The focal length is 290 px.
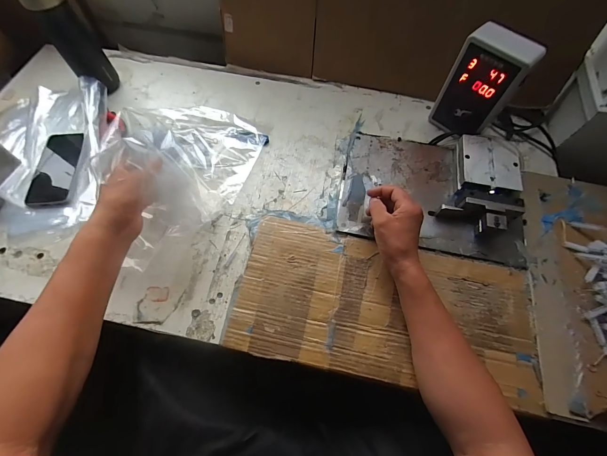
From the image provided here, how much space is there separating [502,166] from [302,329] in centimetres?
44.1

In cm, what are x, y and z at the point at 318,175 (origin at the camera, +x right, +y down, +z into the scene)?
(3.0, -10.4, 56.3)

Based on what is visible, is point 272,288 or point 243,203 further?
point 243,203

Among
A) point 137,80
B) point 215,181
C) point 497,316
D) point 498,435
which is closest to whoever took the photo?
point 498,435

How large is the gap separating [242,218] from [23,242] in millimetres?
379

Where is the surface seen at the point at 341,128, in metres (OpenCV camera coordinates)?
(0.081, -0.211, 0.614)

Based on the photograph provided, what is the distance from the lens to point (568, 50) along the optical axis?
0.533 m

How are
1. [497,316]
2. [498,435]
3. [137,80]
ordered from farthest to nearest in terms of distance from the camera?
[137,80]
[497,316]
[498,435]

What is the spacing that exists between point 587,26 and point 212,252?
2.462ft

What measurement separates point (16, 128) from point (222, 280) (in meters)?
0.593

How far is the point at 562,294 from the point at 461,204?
20.8 centimetres

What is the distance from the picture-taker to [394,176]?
545 mm

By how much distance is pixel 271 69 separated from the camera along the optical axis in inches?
27.90

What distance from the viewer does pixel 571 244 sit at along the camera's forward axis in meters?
0.508

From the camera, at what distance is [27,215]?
1.710 ft

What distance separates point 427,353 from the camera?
38.3cm

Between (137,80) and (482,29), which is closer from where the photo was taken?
(482,29)

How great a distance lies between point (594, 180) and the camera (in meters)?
0.833

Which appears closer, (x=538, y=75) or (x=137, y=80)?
(x=538, y=75)

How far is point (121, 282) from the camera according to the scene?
0.466 m

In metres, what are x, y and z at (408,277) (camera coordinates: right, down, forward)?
(0.147, 0.070, 0.404)

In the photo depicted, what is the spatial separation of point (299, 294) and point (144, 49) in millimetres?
841

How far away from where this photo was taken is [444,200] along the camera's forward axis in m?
0.537
